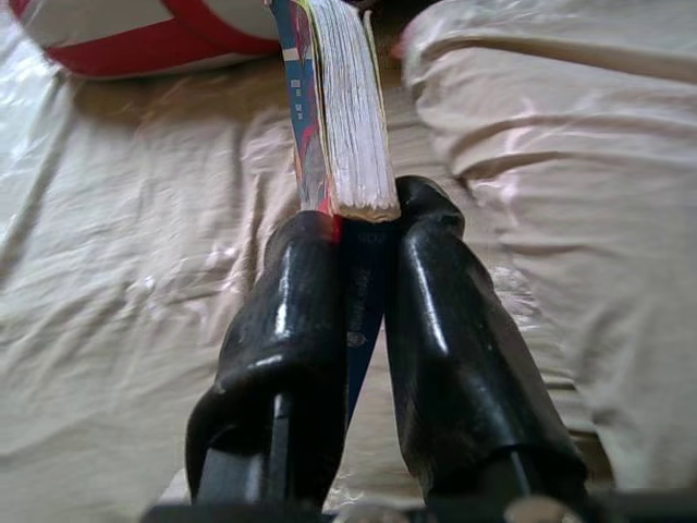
Q: Can you tell how far point (58, 289) is from the camera (inches)? Format: JSON
A: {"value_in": 19.1}
Q: depth of the comic book at (339, 109)
Answer in inches. Format: JSON
A: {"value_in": 3.6}
Q: Let me know the depth of point (628, 243). Answer in inches. Format: JSON
A: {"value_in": 12.2}
